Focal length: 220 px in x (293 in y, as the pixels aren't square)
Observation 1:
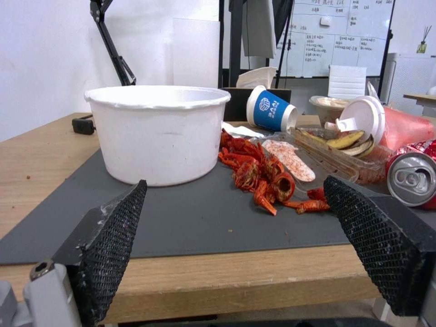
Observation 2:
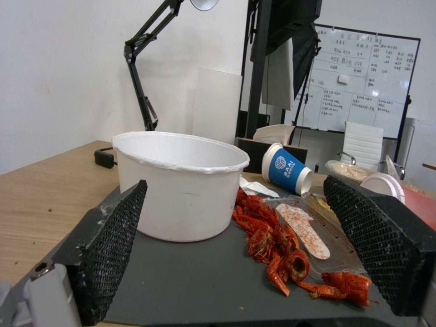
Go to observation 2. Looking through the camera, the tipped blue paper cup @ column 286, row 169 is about 59.2 cm away.
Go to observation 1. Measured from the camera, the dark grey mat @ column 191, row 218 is 25.4 cm away.
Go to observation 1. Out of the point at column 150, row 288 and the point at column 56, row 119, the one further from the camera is the point at column 56, row 119.
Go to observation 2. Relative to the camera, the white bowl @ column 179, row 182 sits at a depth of 27.5 cm.
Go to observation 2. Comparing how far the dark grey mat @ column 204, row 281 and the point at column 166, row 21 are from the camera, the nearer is the dark grey mat @ column 204, row 281.
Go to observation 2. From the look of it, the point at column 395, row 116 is 261.9 cm from the camera.
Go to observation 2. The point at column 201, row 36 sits 71.5 cm from the camera.
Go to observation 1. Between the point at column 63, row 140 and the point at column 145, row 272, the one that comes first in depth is the point at column 145, row 272.
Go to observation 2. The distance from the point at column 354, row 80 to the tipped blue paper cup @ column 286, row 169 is 248.0 cm.
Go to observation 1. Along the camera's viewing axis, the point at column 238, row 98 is 69.8 cm out.
